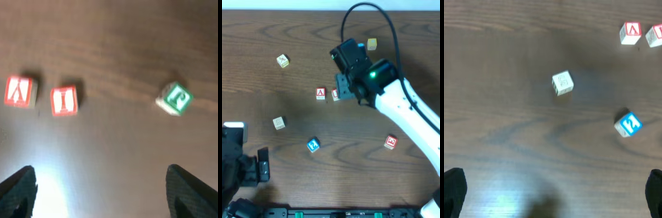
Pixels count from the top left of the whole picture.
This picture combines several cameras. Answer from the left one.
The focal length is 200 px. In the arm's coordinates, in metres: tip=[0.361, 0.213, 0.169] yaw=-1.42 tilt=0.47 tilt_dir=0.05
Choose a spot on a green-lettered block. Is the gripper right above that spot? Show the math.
Green-lettered block: at (174, 99)
Spot straight below the gripper: (91, 137)
Offset right in the image ≈ 0.104 m
Offset up in the image ≈ 0.053 m
Image right, in the arm's axes = (cos(yaw), sin(yaw)) = (cos(-1.42), sin(-1.42)) = (0.150, -0.989)
Image up, in the arm's axes = (-sin(yaw), cos(yaw)) = (0.989, 0.150)
Move = offset right * image right + offset up * image up = 0.104 * (0.150, -0.989) + 0.053 * (0.989, 0.150) = (0.068, -0.095) m
Goal = tip + move = (0.361, 0.213) + (0.068, -0.095) = (0.429, 0.118) m
Distance to move = sqrt(0.068^2 + (-0.095)^2) = 0.117 m
Lined up (within 0.02 m)? 0.117 >= 0.02, so no
